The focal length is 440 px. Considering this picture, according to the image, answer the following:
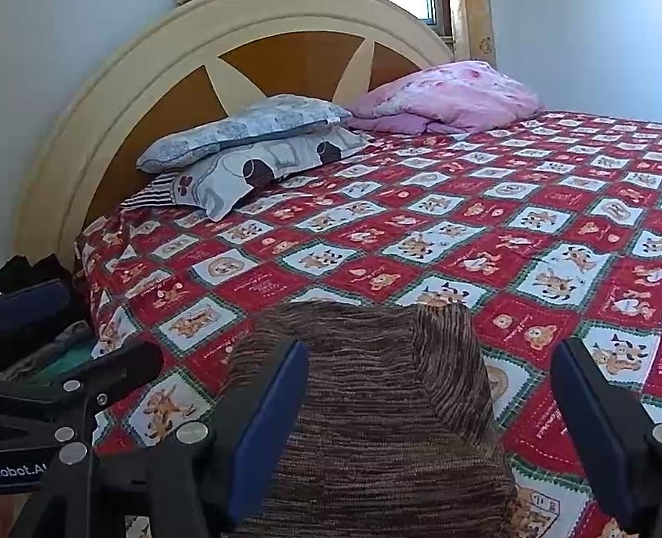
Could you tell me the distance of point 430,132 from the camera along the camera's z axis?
4.079 ft

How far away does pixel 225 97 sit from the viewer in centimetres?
119.1

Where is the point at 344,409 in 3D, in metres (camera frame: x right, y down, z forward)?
(0.007, 0.096, 0.295)

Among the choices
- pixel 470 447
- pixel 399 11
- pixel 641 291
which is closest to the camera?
pixel 470 447

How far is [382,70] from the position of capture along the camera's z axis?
4.947 feet

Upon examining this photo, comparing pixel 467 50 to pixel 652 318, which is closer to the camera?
pixel 652 318

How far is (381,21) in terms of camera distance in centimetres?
143.3

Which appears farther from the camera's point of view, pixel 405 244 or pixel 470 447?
pixel 405 244

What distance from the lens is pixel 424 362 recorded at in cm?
32.2

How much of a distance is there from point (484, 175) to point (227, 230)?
0.498m

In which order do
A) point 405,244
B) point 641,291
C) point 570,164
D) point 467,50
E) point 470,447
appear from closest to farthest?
point 470,447 → point 641,291 → point 405,244 → point 570,164 → point 467,50

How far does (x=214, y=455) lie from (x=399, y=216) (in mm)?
645

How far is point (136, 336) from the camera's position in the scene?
482 millimetres

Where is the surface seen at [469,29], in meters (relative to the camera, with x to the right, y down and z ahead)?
(0.574, -1.065, 1.680)

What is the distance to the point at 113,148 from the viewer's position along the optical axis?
3.393ft

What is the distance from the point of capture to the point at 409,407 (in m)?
0.291

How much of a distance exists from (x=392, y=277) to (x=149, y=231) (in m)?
0.564

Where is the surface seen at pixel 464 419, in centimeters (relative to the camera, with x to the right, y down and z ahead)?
(8.6, 10.3, 27.7)

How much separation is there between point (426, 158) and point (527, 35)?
1717mm

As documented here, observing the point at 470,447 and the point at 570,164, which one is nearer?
the point at 470,447

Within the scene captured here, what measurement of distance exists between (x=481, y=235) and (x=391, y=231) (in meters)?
0.132

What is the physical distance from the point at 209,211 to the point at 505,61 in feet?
7.046

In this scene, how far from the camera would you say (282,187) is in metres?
0.951
